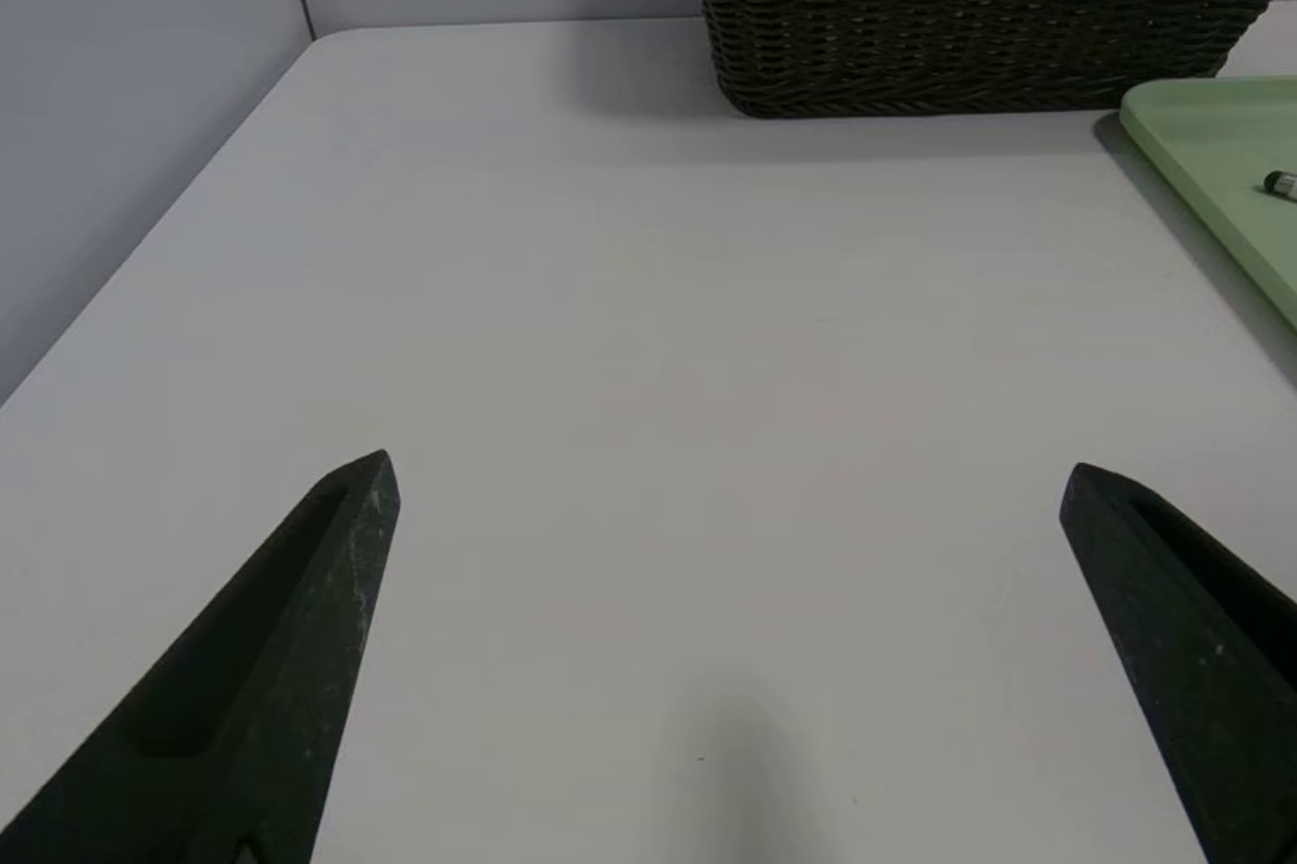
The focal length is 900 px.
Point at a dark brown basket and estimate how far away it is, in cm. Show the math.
Position in the image: (818, 58)
Opposite edges: (714, 58), (1223, 58)
Size in the image = 1223 - 714 = 509 px
Real size ≈ 23.7 cm
Depth = focal length * real size / size in the image = 900 * 23.7 / 509 = 41.9 cm
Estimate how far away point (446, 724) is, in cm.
20.2
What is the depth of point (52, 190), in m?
0.338
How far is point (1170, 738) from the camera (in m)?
0.098
